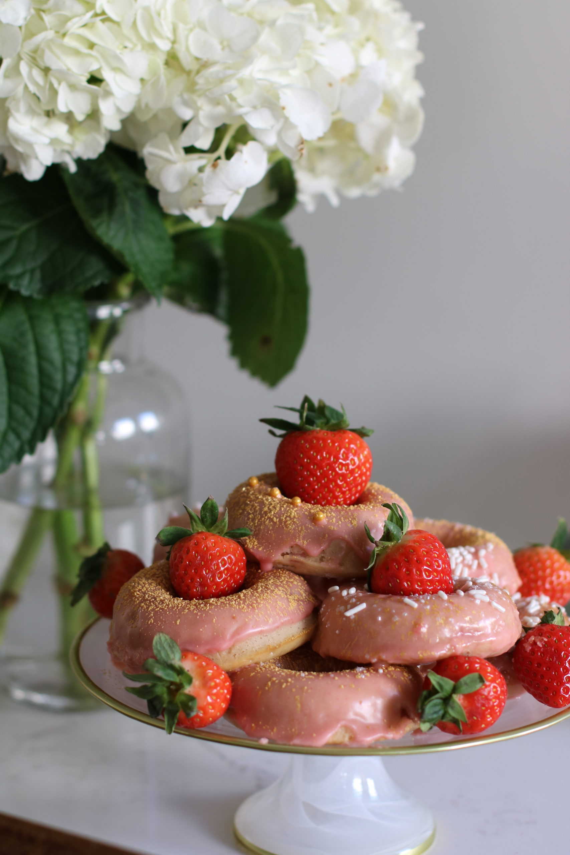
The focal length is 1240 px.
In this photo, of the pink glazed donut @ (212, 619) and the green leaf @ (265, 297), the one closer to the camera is the pink glazed donut.
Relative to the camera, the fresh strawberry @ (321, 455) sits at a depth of 0.495 meters.
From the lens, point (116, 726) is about 0.653 meters away.
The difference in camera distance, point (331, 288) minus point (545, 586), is 0.225 meters.
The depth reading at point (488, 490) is 0.729 meters.
